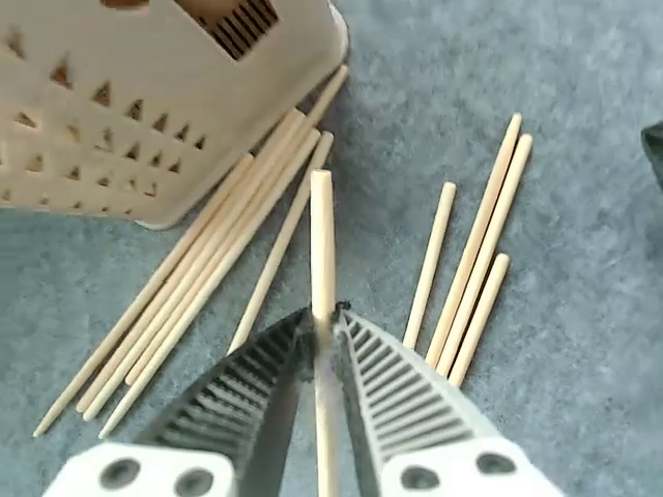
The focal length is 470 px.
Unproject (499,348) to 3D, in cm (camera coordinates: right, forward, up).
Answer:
(7.5, 21.0, -4.5)

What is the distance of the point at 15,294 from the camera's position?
264 mm

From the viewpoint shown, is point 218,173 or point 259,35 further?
point 218,173

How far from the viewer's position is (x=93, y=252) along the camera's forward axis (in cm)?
25.4

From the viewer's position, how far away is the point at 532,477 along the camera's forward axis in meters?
0.072

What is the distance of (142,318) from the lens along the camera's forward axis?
24.3cm

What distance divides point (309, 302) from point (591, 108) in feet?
0.501

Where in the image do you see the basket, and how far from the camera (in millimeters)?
[156,93], 156 millimeters

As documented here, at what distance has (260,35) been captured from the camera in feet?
0.560

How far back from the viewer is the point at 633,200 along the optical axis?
0.653 feet

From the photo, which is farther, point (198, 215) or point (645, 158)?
point (198, 215)

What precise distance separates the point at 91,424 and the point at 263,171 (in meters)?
0.164

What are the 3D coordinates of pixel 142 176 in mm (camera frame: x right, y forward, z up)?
(-78, 193, 29)

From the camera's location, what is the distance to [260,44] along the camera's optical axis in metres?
0.173

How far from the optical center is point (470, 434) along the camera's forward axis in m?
0.083

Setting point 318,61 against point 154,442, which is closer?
point 154,442

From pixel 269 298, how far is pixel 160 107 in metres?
0.106
